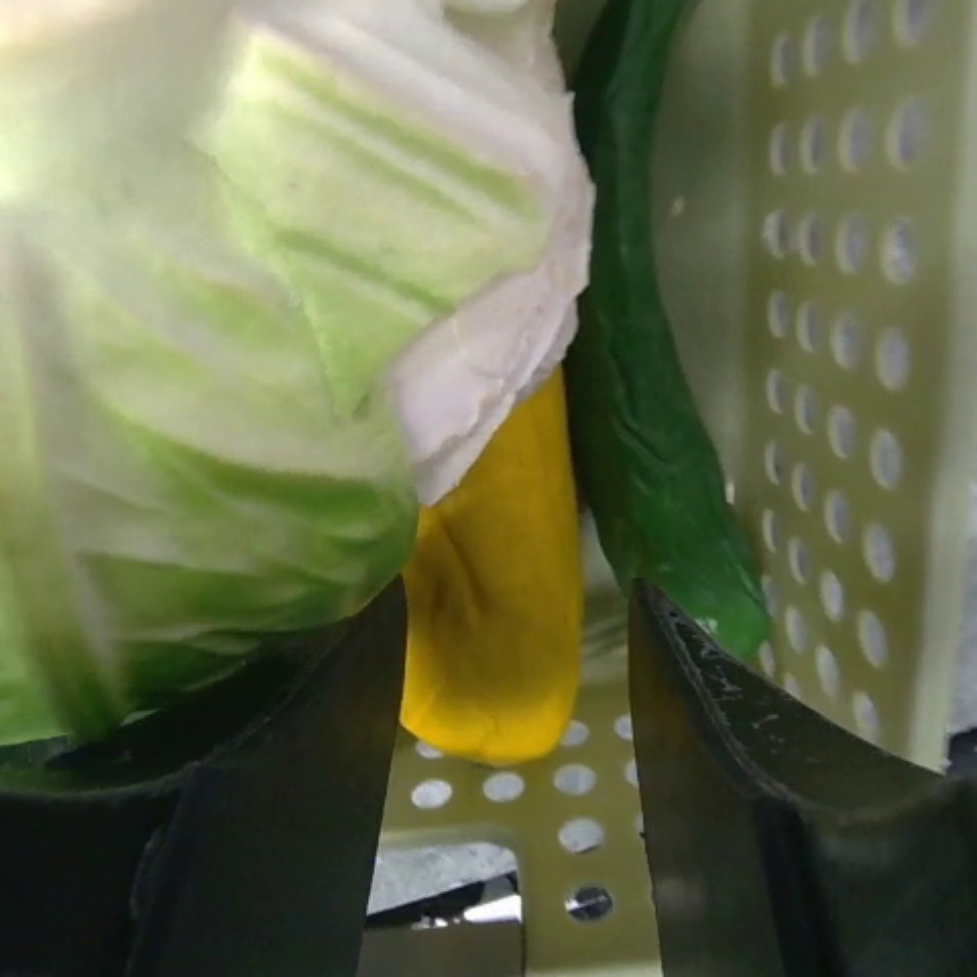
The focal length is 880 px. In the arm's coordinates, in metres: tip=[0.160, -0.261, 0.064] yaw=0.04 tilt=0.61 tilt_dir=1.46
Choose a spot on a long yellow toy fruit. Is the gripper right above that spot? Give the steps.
Long yellow toy fruit: pixel (493, 570)
Spot straight below the gripper: (515, 586)
Offset right in the picture ≈ -0.004 m
Offset up in the picture ≈ 0.003 m
Picture right, in the arm's axes = (cos(yaw), sin(yaw)) = (cos(0.04), sin(0.04)) = (0.999, 0.040)
Picture up, in the arm's axes = (-sin(yaw), cos(yaw)) = (-0.040, 0.999)
Move = offset right × picture right + offset up × picture up = -0.004 × (0.999, 0.040) + 0.003 × (-0.040, 0.999) = (-0.004, 0.003) m
Target = tip + move = (0.160, -0.261) + (-0.004, 0.003) = (0.156, -0.258) m
Length of the move = √((-0.004)² + 0.003²) = 0.005 m
Lined up (within 0.02 m)? 0.005 < 0.02, so yes
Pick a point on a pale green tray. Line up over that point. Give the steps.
Pale green tray: pixel (833, 127)
Spot straight below the gripper: (515, 586)
Offset right in the picture ≈ 0.051 m
Offset up in the picture ≈ 0.076 m
Picture right, in the arm's axes = (cos(yaw), sin(yaw)) = (cos(0.04), sin(0.04)) = (0.999, 0.040)
Picture up, in the arm's axes = (-sin(yaw), cos(yaw)) = (-0.040, 0.999)
Move = offset right × picture right + offset up × picture up = 0.051 × (0.999, 0.040) + 0.076 × (-0.040, 0.999) = (0.048, 0.078) m
Target = tip + move = (0.160, -0.261) + (0.048, 0.078) = (0.208, -0.183) m
Length of the move = √(0.048² + 0.078²) = 0.092 m
Lined up to begin with (within 0.02 m)? 0.092 ≥ 0.02, so no
